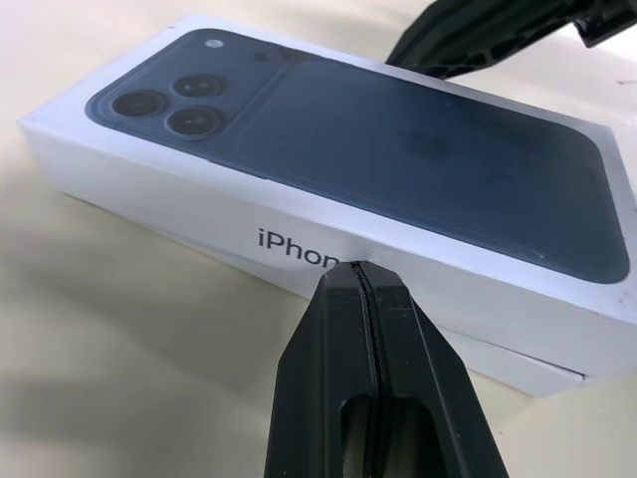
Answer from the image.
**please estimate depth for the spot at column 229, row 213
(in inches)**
4.0 inches

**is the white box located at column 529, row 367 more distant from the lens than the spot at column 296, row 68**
no

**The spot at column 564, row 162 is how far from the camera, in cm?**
12.3 centimeters

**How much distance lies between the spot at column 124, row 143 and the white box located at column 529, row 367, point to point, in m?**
0.126 meters

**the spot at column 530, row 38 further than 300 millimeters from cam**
no

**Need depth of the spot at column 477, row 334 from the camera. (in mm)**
102 millimeters

